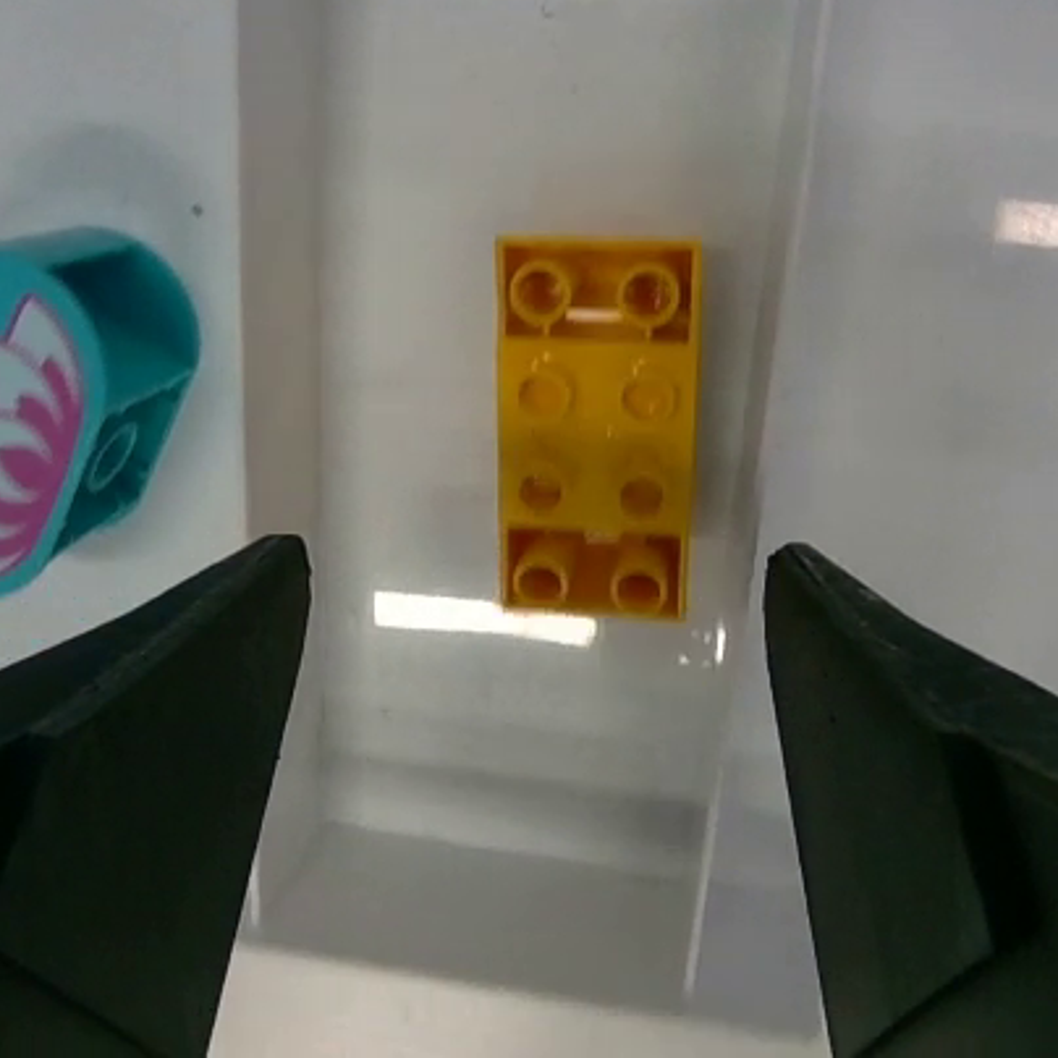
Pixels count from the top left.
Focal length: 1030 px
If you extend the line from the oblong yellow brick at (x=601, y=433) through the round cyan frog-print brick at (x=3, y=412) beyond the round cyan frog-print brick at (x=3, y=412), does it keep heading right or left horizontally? Left
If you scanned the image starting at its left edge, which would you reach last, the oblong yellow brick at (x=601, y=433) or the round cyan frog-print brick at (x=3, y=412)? The oblong yellow brick
